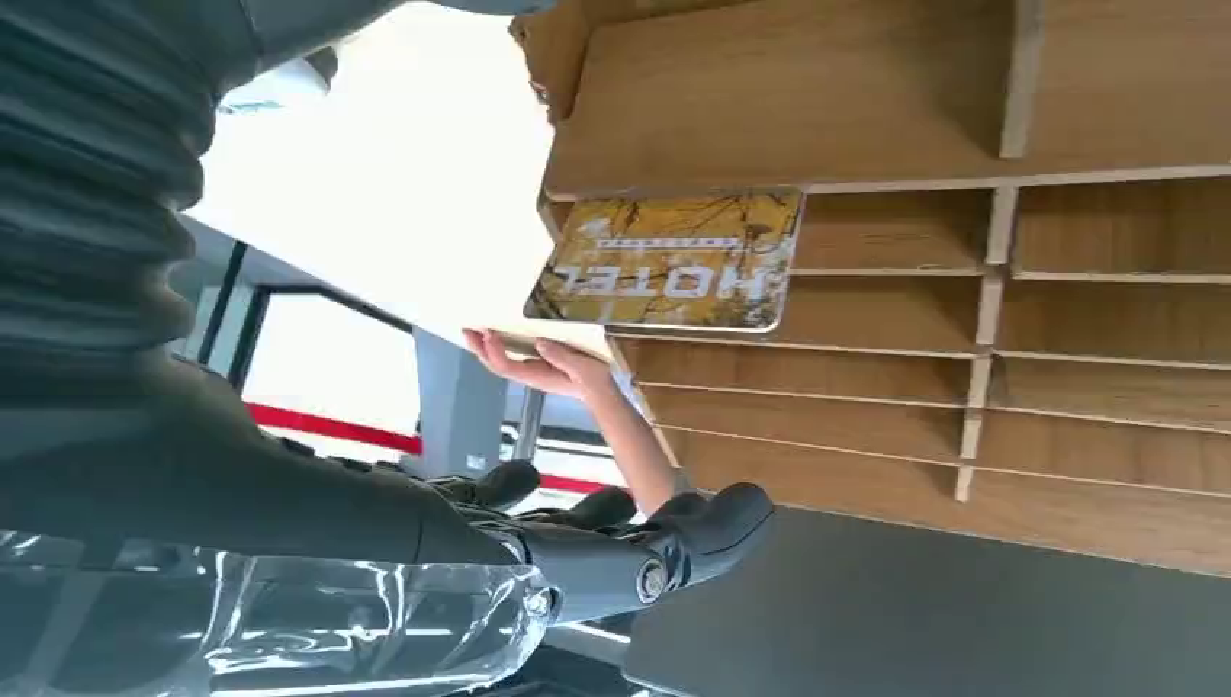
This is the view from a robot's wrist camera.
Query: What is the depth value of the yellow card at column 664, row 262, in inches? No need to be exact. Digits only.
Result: 5
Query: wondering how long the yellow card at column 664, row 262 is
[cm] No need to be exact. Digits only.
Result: 5
